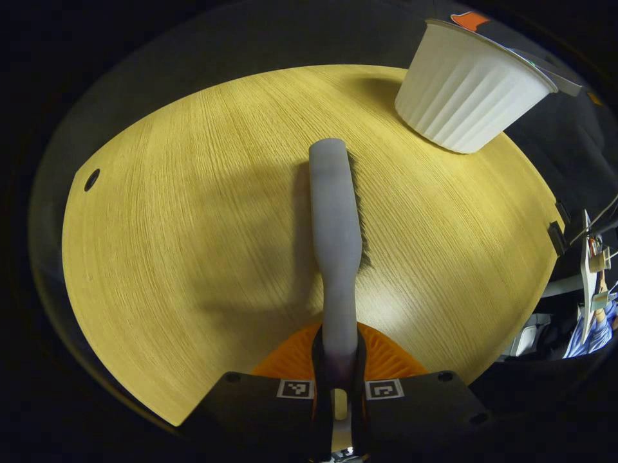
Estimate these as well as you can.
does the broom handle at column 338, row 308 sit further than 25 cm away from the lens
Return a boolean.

false

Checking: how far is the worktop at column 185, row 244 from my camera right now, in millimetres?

I'd estimate 161 mm.

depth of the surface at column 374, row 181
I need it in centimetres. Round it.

It's 18 cm away.

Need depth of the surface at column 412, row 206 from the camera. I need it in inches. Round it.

It's about 7 in away.

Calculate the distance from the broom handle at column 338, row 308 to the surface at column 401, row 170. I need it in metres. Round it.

My estimate is 0.17 m.

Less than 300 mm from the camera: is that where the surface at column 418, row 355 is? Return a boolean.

true

